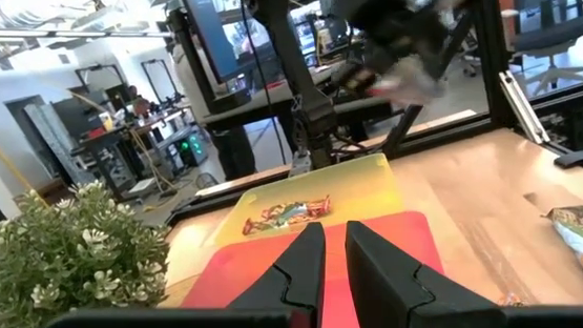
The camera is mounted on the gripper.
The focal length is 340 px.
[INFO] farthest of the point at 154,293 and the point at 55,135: point at 55,135
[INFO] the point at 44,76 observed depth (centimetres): 499
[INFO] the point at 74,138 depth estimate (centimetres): 462
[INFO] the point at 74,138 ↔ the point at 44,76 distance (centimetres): 118
